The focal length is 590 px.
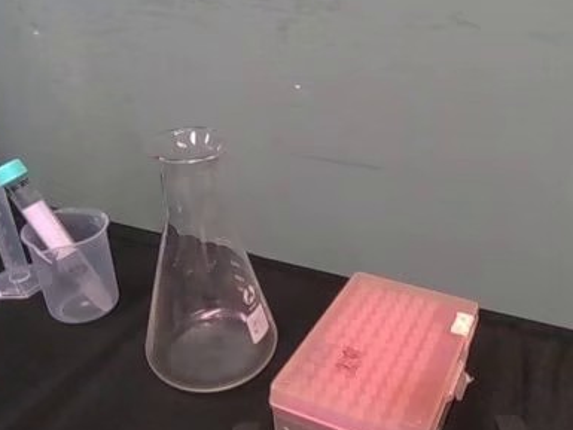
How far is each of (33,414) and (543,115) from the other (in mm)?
530

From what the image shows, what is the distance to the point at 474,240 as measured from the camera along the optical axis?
27.40 inches

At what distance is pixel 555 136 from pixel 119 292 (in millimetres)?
455

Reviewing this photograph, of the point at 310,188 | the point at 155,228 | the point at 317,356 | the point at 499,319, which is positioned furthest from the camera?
the point at 155,228

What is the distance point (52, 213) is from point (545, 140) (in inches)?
18.84

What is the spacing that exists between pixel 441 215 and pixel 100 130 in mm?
524

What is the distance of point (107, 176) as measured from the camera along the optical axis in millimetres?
950

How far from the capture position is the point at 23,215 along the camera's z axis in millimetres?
421

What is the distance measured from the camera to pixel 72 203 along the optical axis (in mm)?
1019

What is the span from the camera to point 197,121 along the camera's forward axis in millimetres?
816

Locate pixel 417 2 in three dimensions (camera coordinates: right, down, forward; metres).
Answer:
(0.137, -0.222, 0.606)

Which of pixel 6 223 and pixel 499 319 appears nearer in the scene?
pixel 499 319

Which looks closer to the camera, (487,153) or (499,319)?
(499,319)

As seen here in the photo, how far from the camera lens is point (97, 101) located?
886 mm

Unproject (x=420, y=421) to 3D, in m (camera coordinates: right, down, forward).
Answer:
(0.065, 0.101, 0.277)

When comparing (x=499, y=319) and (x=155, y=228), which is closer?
(x=499, y=319)

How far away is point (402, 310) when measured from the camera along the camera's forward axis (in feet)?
1.147

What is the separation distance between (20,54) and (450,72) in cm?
64.5

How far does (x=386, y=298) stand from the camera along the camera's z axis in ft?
1.180

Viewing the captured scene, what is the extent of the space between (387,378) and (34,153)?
861 mm

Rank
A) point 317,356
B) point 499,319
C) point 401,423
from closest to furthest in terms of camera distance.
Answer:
point 401,423 < point 317,356 < point 499,319

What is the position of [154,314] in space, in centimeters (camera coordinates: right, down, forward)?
(-8.2, 6.3, 37.5)

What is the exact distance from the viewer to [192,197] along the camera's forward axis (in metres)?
0.329
